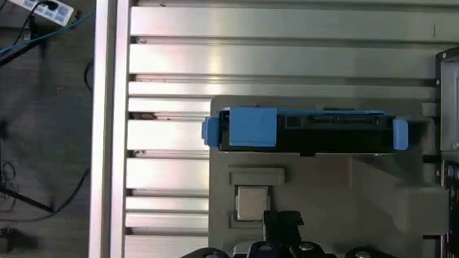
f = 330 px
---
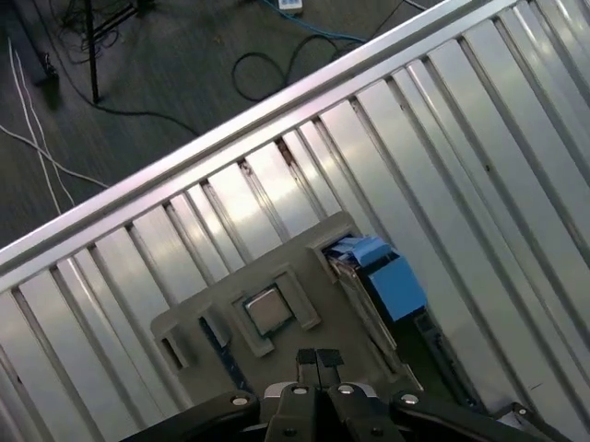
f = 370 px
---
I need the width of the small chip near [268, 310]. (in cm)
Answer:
approximately 3.1 cm
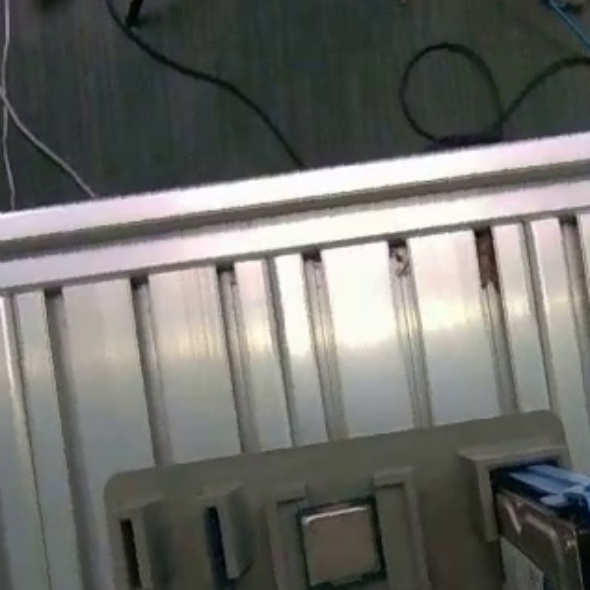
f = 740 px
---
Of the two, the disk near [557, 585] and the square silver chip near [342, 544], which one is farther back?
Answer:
the square silver chip
